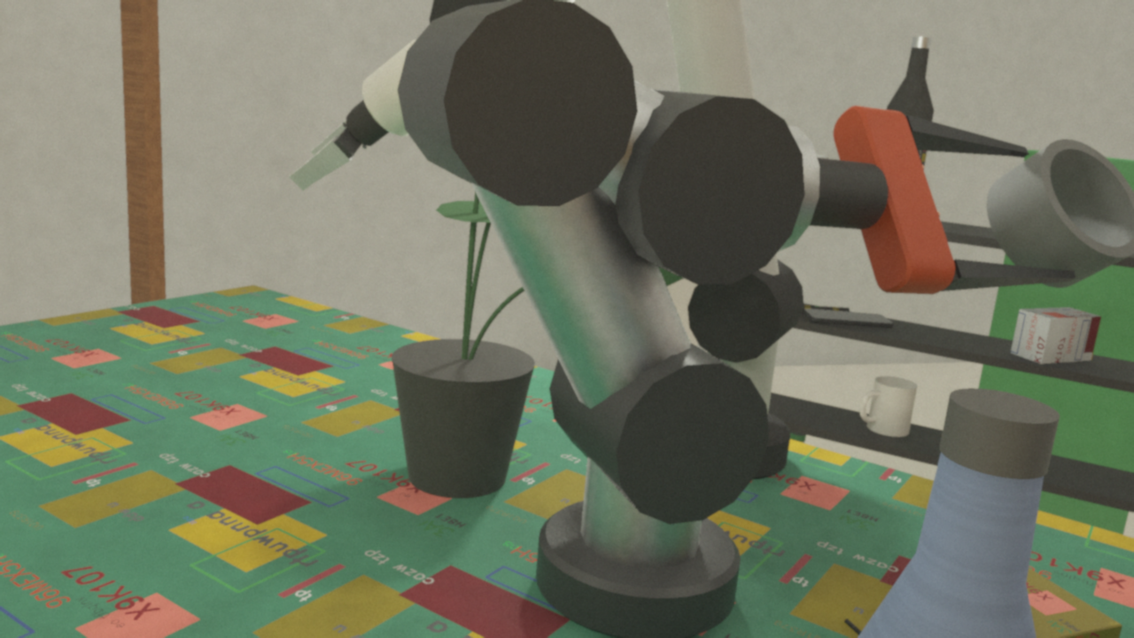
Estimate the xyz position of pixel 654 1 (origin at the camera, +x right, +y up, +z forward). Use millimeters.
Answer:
(325, 1182, 3495)

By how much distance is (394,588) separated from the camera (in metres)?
0.58

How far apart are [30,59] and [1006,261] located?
9.548ft

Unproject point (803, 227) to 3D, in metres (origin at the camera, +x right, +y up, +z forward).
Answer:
(0.133, 0.052, 0.530)

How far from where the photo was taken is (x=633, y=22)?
349.2 centimetres

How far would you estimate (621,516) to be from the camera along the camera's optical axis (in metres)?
0.56

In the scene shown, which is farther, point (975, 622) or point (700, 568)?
point (700, 568)

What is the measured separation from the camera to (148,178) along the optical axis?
1.99 meters

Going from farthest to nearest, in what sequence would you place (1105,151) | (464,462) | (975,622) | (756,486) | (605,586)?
(1105,151)
(756,486)
(464,462)
(605,586)
(975,622)

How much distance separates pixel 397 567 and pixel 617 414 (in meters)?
0.20

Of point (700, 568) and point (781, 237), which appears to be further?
point (700, 568)

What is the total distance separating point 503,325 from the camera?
11.977 feet

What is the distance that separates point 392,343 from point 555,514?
0.52m

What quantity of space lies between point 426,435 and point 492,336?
296.1 centimetres

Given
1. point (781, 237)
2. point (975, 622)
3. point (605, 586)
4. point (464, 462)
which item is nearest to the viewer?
point (975, 622)

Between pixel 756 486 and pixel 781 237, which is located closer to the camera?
pixel 781 237

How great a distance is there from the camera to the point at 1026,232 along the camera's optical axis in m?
0.64

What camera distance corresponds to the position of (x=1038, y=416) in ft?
0.89

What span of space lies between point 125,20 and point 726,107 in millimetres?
1842

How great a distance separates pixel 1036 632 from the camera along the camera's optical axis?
1.768ft

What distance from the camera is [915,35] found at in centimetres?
386.7

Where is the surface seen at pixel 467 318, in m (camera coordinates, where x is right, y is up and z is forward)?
(-0.076, 0.000, 0.713)

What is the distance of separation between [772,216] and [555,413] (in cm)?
19.8
